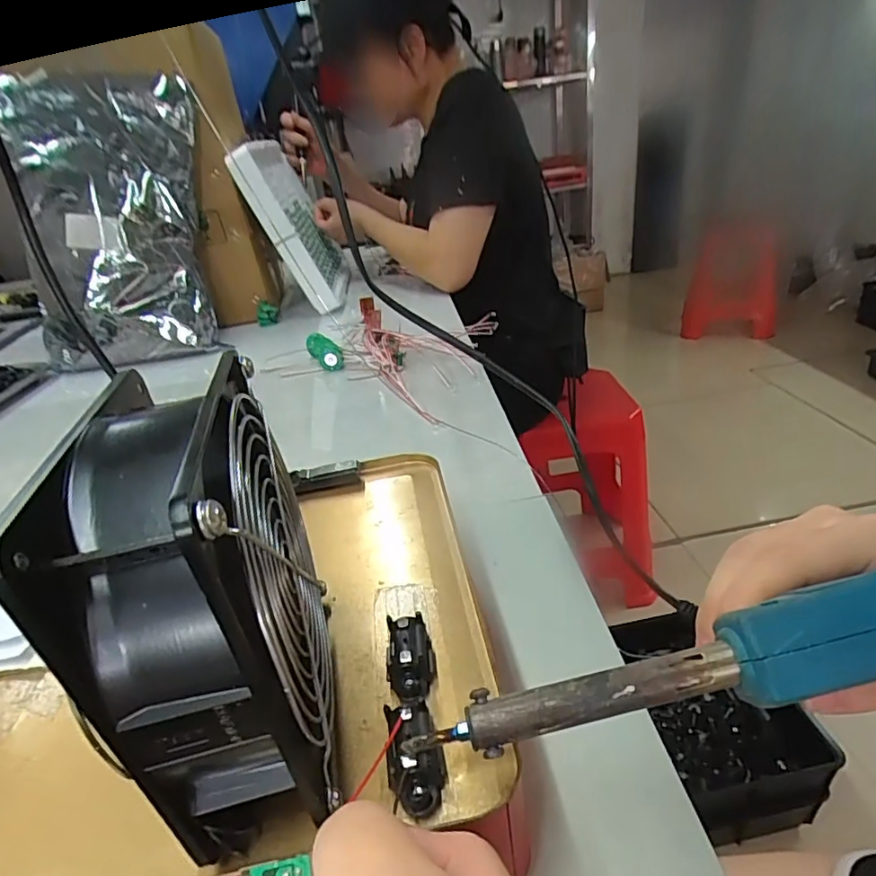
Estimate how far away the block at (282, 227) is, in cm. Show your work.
Edges: (243, 143), (341, 308)
Physical span: about 32.9 cm
Apparent span = sqrt((341 - 243)^2 + (308 - 143)^2) = 192 px
Focal length: about 560 px
Depth = focal length * physical span / apparent span = 560 * 32.9 / 192 = 96.0 cm
